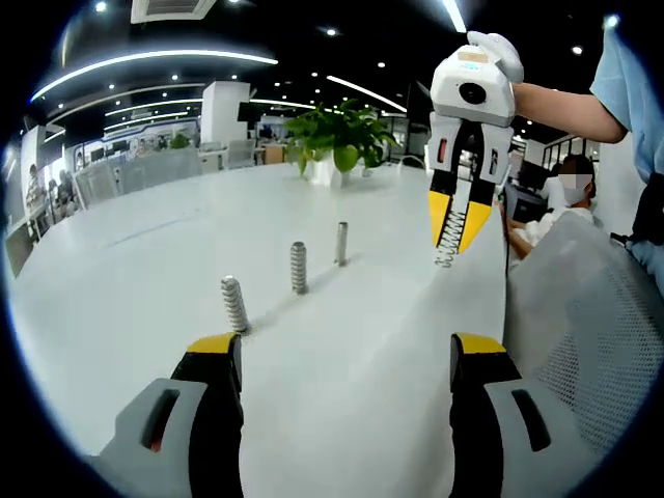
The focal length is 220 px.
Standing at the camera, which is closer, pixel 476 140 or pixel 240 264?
pixel 476 140

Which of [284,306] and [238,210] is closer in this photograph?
[284,306]

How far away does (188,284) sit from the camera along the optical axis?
21.7 cm

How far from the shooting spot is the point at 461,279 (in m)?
0.277

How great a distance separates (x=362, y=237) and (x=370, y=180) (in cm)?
59.4

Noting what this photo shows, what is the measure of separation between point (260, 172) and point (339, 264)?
808 mm

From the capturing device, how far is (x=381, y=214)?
1.652ft

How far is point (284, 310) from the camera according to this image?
207mm

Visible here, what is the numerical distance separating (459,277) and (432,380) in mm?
181

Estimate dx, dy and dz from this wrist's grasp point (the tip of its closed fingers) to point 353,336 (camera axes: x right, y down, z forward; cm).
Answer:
(0.7, 2.7, 7.0)

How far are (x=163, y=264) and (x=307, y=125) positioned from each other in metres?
0.603

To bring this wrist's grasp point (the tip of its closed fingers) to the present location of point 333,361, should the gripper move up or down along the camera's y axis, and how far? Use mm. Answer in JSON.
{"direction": "down", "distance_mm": 38}

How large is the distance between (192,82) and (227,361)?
259.78 inches

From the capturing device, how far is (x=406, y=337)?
7.31 inches

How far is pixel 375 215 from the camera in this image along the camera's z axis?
1.601 feet

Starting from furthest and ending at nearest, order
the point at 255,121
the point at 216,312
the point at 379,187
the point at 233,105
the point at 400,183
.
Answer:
the point at 233,105 → the point at 255,121 → the point at 400,183 → the point at 379,187 → the point at 216,312

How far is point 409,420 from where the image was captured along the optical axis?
110 millimetres

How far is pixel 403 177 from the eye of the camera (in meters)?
1.081

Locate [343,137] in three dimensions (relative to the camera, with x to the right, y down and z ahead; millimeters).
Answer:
(8, -310, 601)

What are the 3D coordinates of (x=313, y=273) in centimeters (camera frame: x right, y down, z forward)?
(-3.4, 3.9, 27.0)

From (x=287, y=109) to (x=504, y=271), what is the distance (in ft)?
21.569

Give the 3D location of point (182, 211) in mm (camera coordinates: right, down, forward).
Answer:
(-391, -76, 433)

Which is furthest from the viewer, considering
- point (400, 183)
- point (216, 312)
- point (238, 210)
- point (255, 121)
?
point (255, 121)

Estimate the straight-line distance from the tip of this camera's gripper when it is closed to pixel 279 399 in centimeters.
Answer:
7.2

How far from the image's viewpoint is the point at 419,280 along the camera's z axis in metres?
0.272

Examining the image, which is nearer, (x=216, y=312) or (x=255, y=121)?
(x=216, y=312)

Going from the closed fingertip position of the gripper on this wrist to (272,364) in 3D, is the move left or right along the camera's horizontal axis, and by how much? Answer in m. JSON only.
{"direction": "left", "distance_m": 0.058}
